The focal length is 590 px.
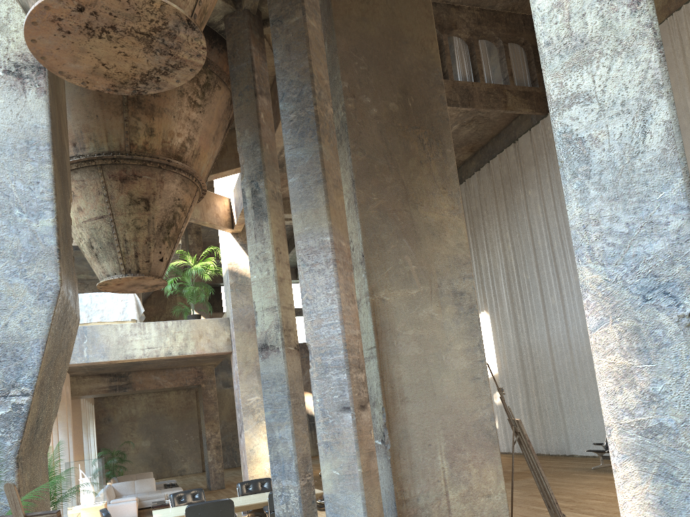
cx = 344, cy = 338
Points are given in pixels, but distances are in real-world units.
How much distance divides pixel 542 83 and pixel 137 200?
12.4m

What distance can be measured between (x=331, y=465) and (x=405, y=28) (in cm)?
431

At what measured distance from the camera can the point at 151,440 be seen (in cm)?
2633

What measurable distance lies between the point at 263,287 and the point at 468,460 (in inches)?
106

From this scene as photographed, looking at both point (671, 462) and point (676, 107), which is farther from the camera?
point (676, 107)

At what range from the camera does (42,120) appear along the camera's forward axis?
14.3 ft

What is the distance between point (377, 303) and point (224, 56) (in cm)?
399

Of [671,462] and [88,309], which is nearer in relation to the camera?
[671,462]

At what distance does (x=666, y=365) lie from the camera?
162cm

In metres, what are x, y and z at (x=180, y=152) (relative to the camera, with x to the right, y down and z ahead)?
(-1.93, -2.19, 6.95)

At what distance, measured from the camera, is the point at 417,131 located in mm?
5663

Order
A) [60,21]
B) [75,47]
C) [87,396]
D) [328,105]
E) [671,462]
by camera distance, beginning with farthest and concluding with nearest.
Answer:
[87,396]
[328,105]
[75,47]
[60,21]
[671,462]

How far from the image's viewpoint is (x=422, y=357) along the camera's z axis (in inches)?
208

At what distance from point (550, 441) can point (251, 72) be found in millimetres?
12777

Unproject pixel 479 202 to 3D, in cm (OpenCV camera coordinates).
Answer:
(413, -419, 1820)

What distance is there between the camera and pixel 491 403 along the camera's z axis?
544 centimetres

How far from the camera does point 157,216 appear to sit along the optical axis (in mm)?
6950

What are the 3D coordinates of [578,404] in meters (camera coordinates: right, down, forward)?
(5.82, 1.64, 14.75)

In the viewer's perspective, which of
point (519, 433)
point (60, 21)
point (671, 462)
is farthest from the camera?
point (519, 433)

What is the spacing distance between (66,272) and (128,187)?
7.96 feet

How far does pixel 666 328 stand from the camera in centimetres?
163

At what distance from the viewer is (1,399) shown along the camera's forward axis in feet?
13.1

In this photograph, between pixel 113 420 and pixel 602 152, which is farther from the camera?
pixel 113 420
